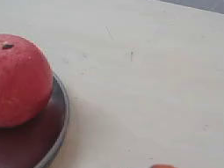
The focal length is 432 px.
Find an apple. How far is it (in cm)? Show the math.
Position in the image: (3, 81)
Opposite edges: (3, 34), (3, 127)
Size in the image = 127 - 34 = 93 px
Real size ≈ 8.0 cm
Distance = focal length · real size / size in the image = 432 · 8.0 / 93 = 37.2 cm
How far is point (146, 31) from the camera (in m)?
0.588
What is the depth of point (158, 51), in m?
0.548
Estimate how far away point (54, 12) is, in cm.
59.8
